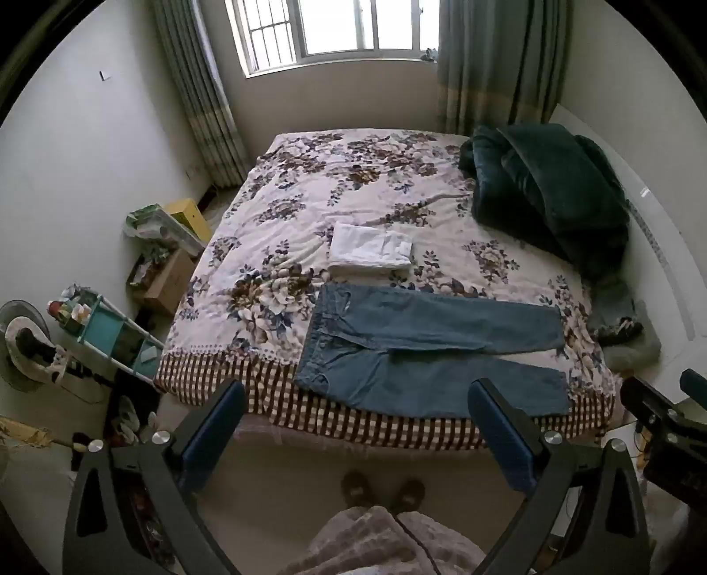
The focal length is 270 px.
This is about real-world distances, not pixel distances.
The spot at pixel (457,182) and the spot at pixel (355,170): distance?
51 cm
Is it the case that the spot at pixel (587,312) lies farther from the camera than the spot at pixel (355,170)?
No
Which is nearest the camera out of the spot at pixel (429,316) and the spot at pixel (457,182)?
The spot at pixel (429,316)
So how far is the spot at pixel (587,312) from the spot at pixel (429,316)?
68 cm
